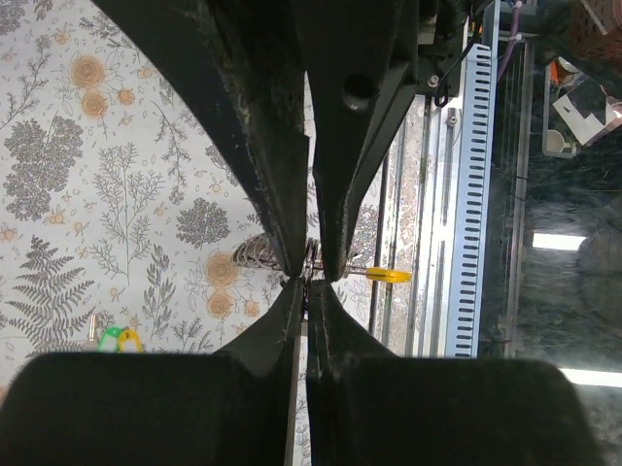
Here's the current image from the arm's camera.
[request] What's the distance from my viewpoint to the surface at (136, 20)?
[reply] 8 centimetres
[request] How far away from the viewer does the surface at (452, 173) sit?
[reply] 47 centimetres
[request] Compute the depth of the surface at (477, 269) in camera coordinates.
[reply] 46 centimetres
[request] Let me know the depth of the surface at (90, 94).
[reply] 45 centimetres
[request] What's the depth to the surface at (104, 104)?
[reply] 45 centimetres
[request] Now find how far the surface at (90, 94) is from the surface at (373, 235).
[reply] 38 centimetres
